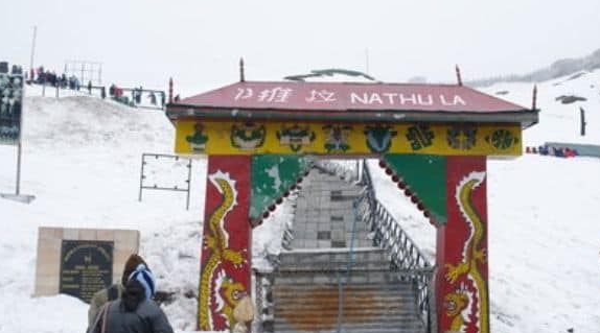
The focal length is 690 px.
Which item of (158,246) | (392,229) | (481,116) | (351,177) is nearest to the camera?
(481,116)

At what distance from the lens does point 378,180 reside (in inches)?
1080

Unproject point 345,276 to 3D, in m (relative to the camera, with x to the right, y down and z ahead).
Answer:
(0.89, 2.15, 13.42)

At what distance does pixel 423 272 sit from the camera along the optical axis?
11692 millimetres

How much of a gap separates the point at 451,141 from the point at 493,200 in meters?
16.4

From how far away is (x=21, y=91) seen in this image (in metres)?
19.3

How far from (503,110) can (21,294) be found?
8358mm

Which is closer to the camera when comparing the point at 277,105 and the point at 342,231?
the point at 277,105

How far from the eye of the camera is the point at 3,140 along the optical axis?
2025 centimetres

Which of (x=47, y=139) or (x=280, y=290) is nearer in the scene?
(x=280, y=290)

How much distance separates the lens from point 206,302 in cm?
1112

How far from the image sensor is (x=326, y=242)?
1801 cm

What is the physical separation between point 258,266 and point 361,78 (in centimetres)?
463

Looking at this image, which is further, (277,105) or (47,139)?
(47,139)

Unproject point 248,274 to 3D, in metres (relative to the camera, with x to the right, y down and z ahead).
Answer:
(-0.84, 1.76, 11.23)

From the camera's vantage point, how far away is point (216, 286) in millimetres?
11155

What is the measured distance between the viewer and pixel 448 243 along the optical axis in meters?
11.3

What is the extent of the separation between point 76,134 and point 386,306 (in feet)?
84.5

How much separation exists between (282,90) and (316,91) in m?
0.60

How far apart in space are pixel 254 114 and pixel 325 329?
12.6 feet

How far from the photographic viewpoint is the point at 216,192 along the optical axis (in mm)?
11262

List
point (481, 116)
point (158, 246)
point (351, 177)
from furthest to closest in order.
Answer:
point (351, 177)
point (158, 246)
point (481, 116)

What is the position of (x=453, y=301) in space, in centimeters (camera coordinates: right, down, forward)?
(252, 222, 1122)
